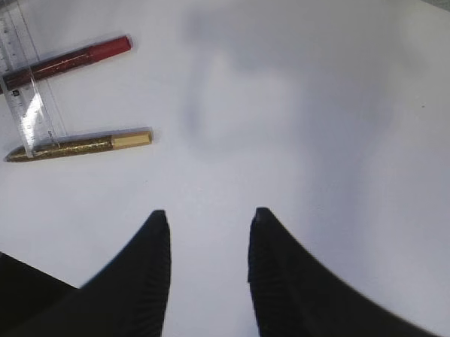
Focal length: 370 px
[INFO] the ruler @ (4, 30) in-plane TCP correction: 16.9 centimetres left, 2.9 centimetres up
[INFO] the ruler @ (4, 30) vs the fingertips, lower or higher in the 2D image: higher
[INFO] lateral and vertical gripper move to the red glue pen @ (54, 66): 12.4 centimetres left, 0.2 centimetres up
